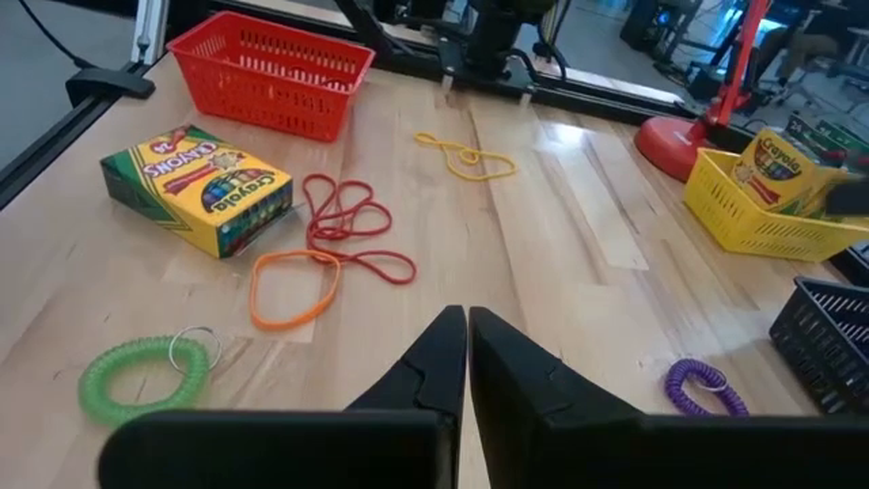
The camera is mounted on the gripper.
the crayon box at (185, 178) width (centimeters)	10
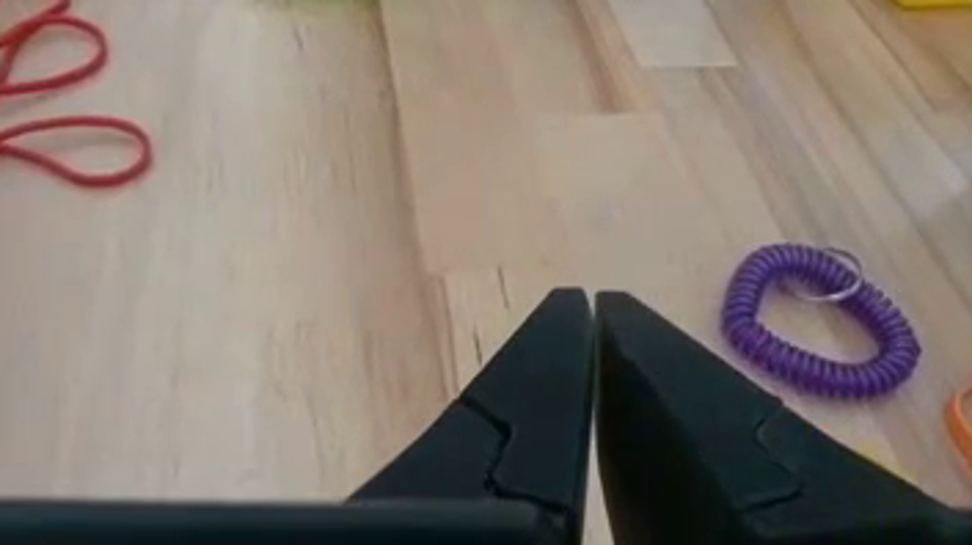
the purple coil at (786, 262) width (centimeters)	5
